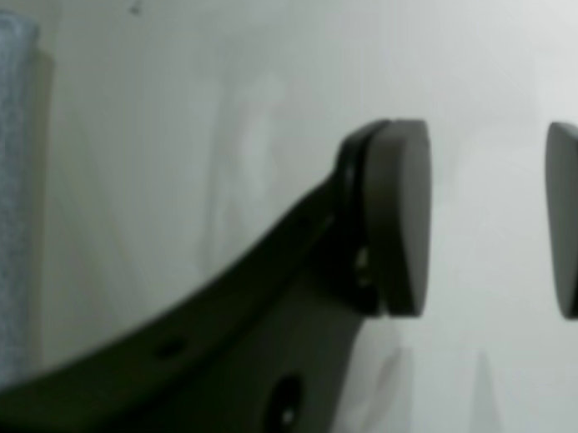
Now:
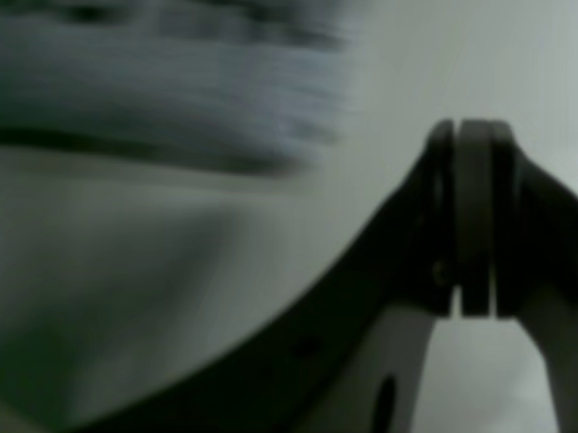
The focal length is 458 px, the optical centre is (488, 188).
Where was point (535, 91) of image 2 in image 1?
[103, 135]
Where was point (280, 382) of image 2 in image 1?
on the gripper
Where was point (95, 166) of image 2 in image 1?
out of view
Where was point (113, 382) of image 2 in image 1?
out of view
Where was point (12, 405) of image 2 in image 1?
out of view
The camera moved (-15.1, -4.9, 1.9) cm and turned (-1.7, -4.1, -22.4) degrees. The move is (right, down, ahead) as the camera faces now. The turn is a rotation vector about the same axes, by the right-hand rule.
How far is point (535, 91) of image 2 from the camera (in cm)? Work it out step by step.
Same point in image 1: (103, 135)
Lens distortion: small
With the camera's turn undone = (103, 135) rotated by (1.7, 4.1, 22.4) degrees = (201, -6)
Disparity in x = 201 - 535 = -334 px
Pixels from centre = 201 - 488 = -287 px
Depth = (focal length * move right - pixels from centre * move ahead) / disparity = (458 * (-15.1) - (-287) * 1.9) / (-334) = (-6915.8 - (-545.3)) / (-334) = -6370.5 / (-334) = 19.1 cm
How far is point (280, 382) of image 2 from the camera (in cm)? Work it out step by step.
Same point in image 1: it moves with the camera, so can't triangulate
Depth ~ 5.1 cm
